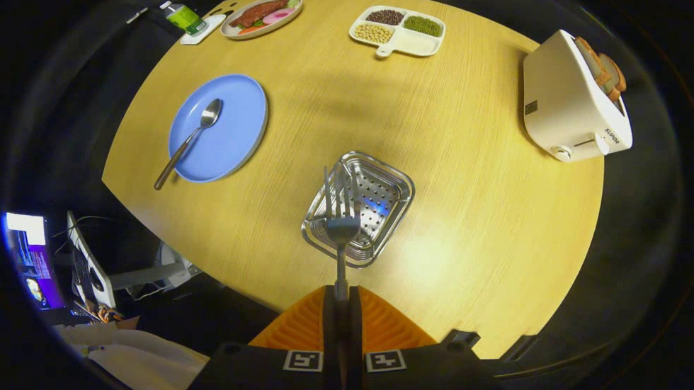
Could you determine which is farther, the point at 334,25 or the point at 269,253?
the point at 334,25

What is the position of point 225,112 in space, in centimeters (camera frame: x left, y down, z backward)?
(20.7, -16.4, -33.5)

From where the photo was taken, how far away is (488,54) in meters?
0.302

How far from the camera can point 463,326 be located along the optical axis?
26.7 cm

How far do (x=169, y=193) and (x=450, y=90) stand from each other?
1.720ft

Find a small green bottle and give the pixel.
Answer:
(184, 17)

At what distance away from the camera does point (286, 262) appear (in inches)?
11.95

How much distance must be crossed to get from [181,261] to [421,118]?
4.976 feet

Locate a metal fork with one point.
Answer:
(339, 215)

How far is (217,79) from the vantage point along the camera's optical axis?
0.315 meters

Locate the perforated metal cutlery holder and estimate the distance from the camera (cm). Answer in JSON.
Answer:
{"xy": [382, 179], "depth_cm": 28.4}

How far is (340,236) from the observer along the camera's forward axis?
0.163m

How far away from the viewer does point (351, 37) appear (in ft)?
1.089

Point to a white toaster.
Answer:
(569, 105)

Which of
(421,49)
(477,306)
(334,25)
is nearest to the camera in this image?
(477,306)

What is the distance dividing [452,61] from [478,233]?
328 millimetres

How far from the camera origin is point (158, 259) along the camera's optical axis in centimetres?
112.0

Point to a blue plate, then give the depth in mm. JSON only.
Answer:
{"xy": [236, 122], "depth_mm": 330}

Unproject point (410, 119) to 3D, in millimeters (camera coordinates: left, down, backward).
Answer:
(-90, -123, -308)

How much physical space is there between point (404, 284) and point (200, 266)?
1.076ft

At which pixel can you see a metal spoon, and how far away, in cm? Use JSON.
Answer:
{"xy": [191, 141], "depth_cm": 33.7}

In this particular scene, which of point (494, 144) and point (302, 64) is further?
point (302, 64)

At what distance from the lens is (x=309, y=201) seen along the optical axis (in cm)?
30.9
